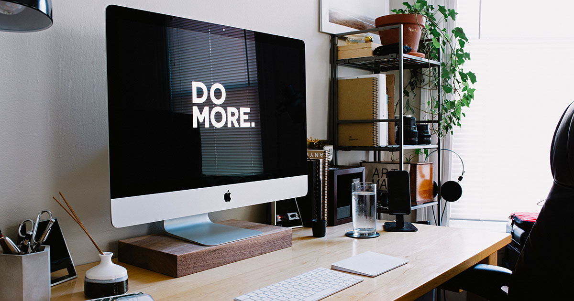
(1) Give the depth of the imac computer relative to the camera.
Solution: 1.41 m
(2) Quick check: how far is the monitor stand at (206, 230) from the imac computer at (200, 122)?
Solution: 0.24 m
(3) Which one is farther, camera-wise: the spot at (126, 97) or the spot at (247, 134)?
Solution: The spot at (247, 134)
(4) How far into the scene is the monitor stand at (206, 230), counting from the camera?
Solution: 1.46 m
(5) Is it more than 1 m from the camera to the spot at (243, 133)?
Solution: Yes
(6) Camera-to-spot at (263, 151) range?
Solution: 1.54 m
